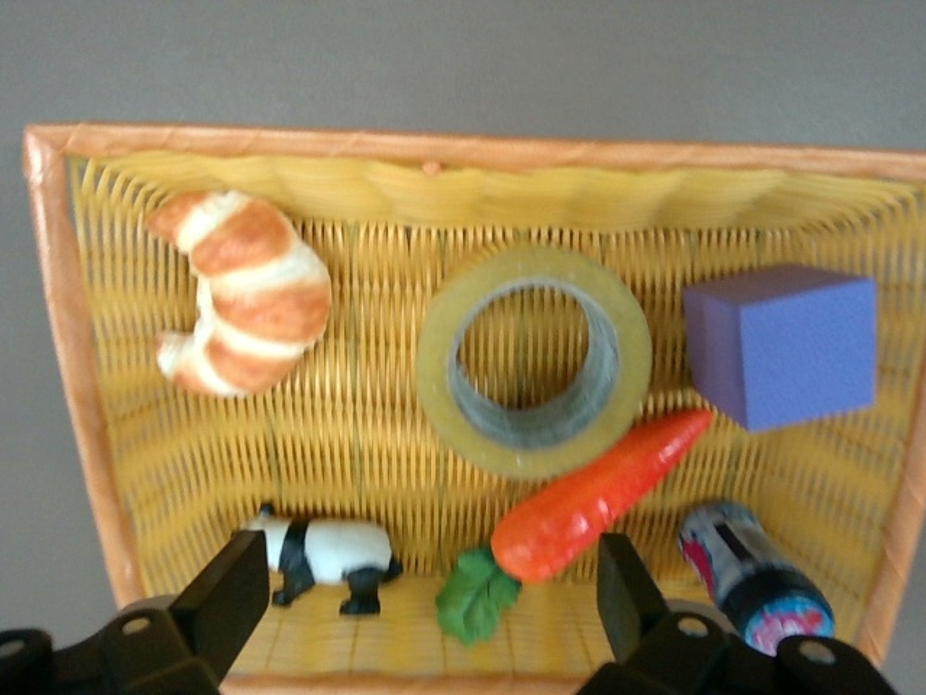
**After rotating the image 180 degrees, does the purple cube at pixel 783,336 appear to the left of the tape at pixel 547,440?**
yes

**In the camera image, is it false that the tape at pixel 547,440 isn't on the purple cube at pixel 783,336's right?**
no

